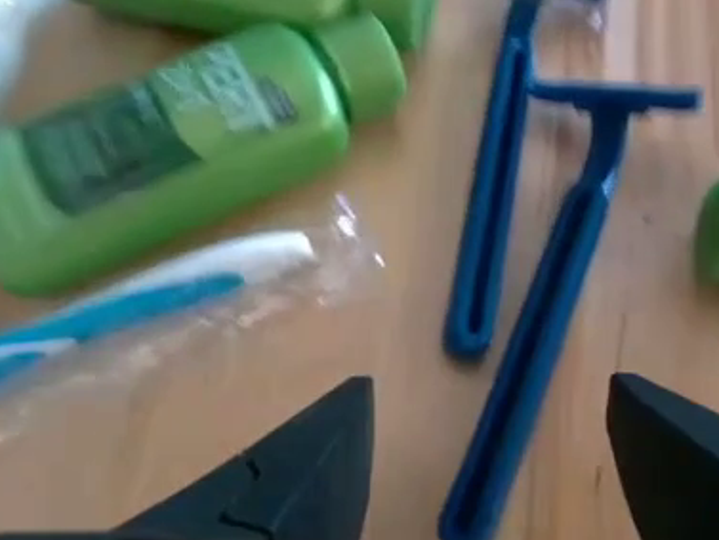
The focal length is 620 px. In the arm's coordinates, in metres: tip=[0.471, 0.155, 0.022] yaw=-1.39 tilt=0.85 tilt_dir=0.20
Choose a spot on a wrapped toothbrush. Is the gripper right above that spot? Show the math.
Wrapped toothbrush: at (71, 336)
Where the gripper would land: (497, 421)
Offset right in the image ≈ -0.086 m
Offset up in the image ≈ 0.016 m
Image right, in the arm's axes = (cos(yaw), sin(yaw)) = (cos(-1.39), sin(-1.39)) = (0.180, -0.984)
Image up, in the arm's axes = (-sin(yaw), cos(yaw)) = (0.984, 0.180)
Move = offset right × image right + offset up × image up = -0.086 × (0.180, -0.984) + 0.016 × (0.984, 0.180) = (0.000, 0.088) m
Target = tip + move = (0.471, 0.155) + (0.000, 0.088) = (0.471, 0.243) m
Length of the move = √(0.000² + 0.088²) = 0.088 m
Lined up (within 0.02 m)? 0.088 ≥ 0.02, so no
